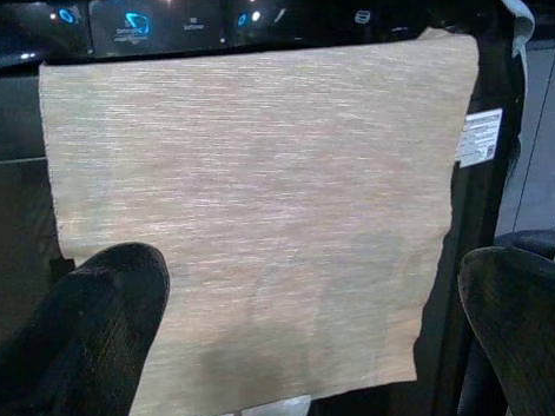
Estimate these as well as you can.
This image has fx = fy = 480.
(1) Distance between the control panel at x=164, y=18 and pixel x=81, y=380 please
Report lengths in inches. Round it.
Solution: 25 inches.
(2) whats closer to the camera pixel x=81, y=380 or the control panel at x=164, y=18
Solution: Pixel x=81, y=380.
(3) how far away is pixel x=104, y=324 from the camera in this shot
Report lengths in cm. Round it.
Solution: 7 centimetres.
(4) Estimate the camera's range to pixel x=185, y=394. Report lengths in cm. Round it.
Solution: 36 centimetres.
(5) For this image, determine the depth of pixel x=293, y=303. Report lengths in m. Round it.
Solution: 0.35 metres.
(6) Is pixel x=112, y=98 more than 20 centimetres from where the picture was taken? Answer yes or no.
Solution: Yes.
